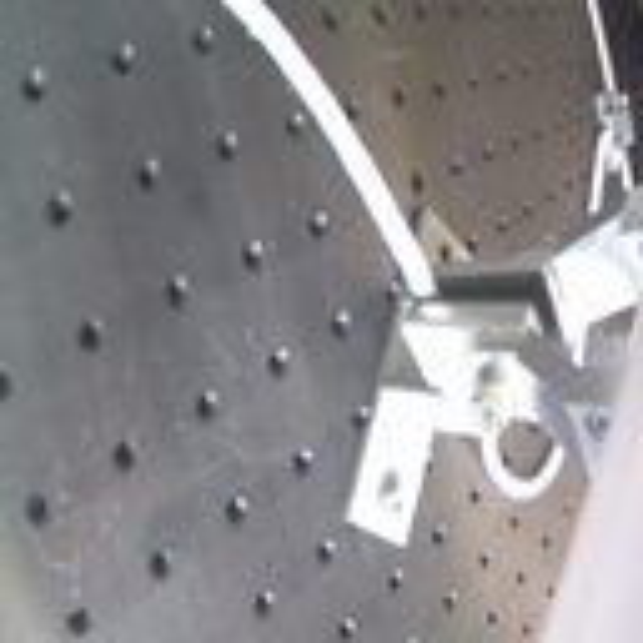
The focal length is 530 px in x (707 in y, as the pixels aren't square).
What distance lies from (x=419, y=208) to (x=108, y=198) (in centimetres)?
11.1

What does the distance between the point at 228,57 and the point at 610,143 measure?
0.855ft

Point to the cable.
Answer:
(349,148)

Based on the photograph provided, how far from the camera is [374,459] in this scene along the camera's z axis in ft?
0.558

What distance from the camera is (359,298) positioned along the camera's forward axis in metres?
0.172

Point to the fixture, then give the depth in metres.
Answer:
(399, 464), 0.177 metres

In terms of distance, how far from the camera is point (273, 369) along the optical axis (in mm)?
156

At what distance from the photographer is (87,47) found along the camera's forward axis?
0.121 meters

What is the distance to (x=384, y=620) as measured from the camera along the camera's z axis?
0.176 m

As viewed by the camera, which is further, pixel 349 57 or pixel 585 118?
pixel 585 118

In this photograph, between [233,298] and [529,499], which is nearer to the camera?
[233,298]

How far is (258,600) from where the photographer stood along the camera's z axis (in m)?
0.149

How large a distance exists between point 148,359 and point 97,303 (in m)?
0.017

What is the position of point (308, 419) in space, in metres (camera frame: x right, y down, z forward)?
(-0.002, 0.023, 0.159)

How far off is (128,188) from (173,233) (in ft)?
0.050

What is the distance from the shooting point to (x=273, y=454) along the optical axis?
0.152 m

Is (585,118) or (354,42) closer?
(354,42)

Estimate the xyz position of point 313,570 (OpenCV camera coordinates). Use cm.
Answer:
(-0.1, 5.9, 15.9)

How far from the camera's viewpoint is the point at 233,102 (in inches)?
5.75
